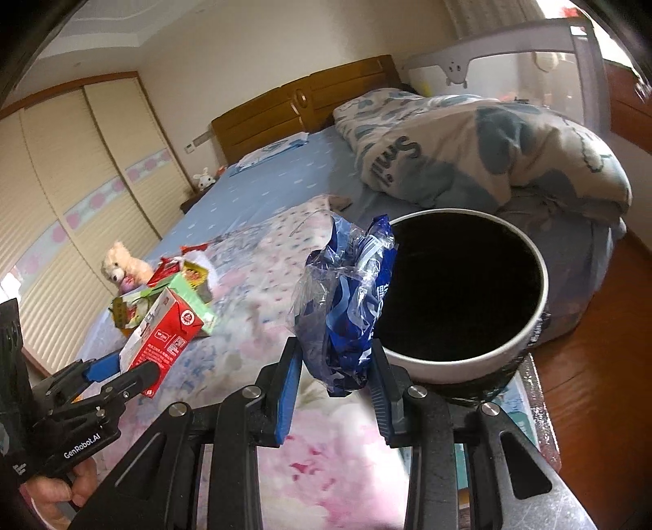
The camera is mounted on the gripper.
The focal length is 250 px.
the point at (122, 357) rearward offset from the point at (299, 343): 41 mm
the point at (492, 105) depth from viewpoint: 299 mm
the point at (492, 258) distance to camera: 246 mm
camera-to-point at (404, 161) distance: 402 mm
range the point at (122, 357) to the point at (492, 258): 387 mm
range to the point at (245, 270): 374 mm
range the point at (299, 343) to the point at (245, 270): 292 mm
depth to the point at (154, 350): 149 mm
